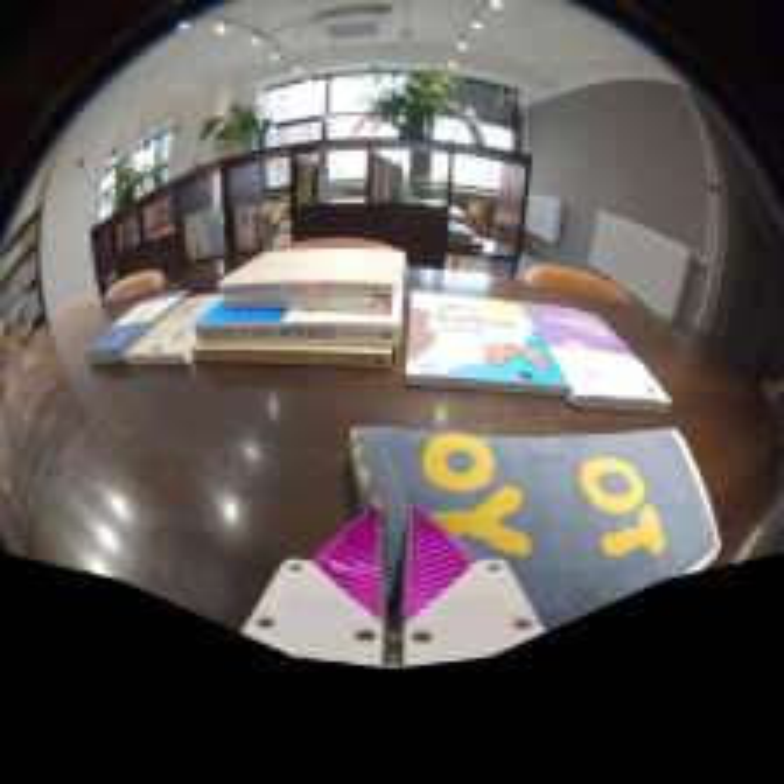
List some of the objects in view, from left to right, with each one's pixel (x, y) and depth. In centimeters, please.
book: [173, 341]; 35.8 cm
book: [225, 323]; 31.9 cm
dark wooden bookshelf: [267, 180]; 428.4 cm
book: [306, 302]; 33.5 cm
book: [337, 355]; 33.0 cm
book: [341, 271]; 34.3 cm
book: [453, 341]; 36.6 cm
white radiator: [544, 215]; 353.8 cm
orange chair: [568, 278]; 67.8 cm
book: [600, 369]; 33.2 cm

